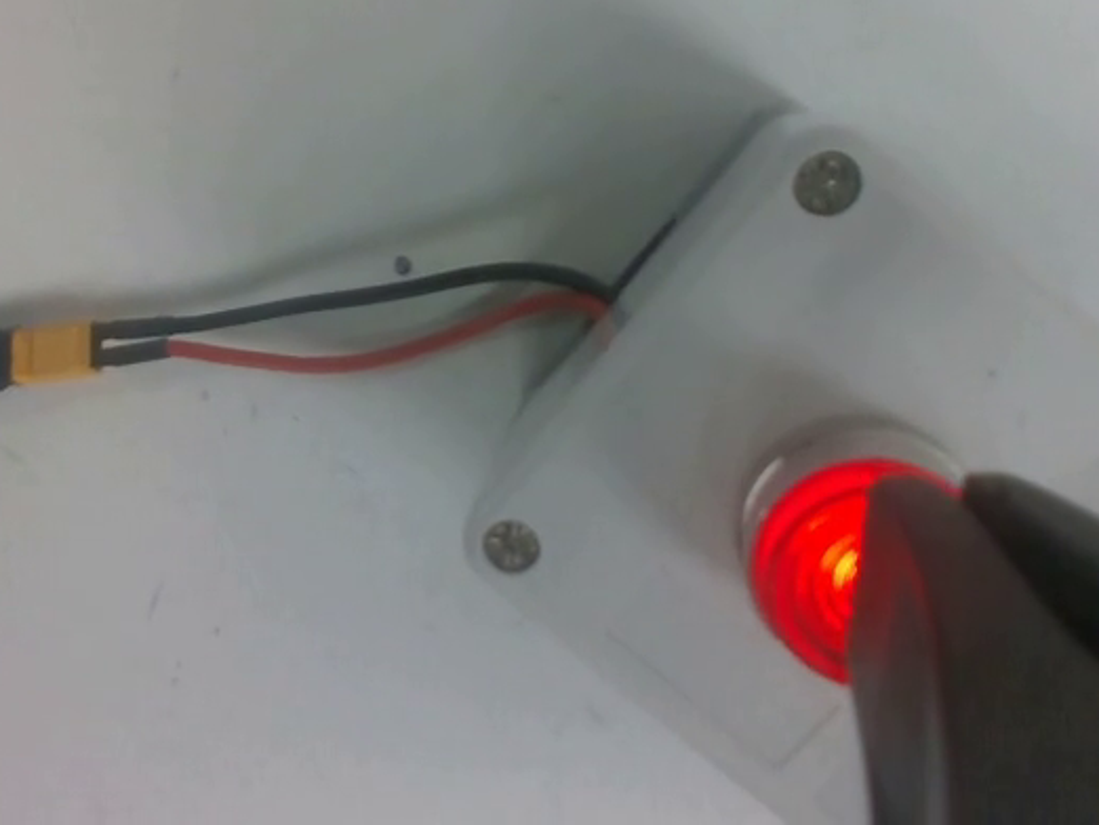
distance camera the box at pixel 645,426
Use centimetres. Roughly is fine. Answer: approx. 16 centimetres
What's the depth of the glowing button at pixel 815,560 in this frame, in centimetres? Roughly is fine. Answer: approx. 14 centimetres
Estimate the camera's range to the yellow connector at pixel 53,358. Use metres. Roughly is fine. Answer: approx. 0.24 metres
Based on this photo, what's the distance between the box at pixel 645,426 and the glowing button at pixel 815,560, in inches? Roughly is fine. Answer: approx. 1 inch
